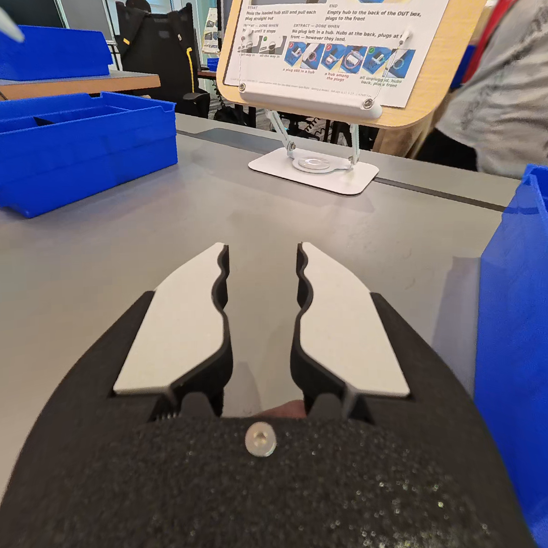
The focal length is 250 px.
What's the distance from my viewpoint to the spot at pixel x=417, y=188?
0.450m.
what is distance of the spot at pixel x=309, y=344 to the camera
0.074m.
which is nearer, the spot at pixel x=301, y=192 or the spot at pixel x=250, y=222
The spot at pixel x=250, y=222.
hey which is further back, the spot at pixel x=262, y=66 or the spot at pixel x=13, y=457
The spot at pixel x=262, y=66.
Range to the spot at pixel x=221, y=225?
0.332m.
